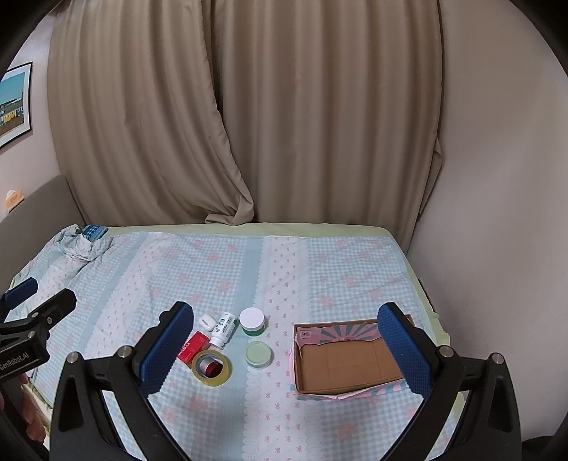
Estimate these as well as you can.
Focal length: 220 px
What's the depth to the spot at pixel 286,100? Approximately 70.5 cm.
What's the depth to the spot at pixel 140,282? Approximately 69.8 cm.
What's the depth to the spot at pixel 160,87? Approximately 63.5 cm.
What's the depth to the spot at pixel 319,340? Approximately 52.0 cm.
What's the depth to the spot at pixel 240,101? Approximately 71.4 cm.
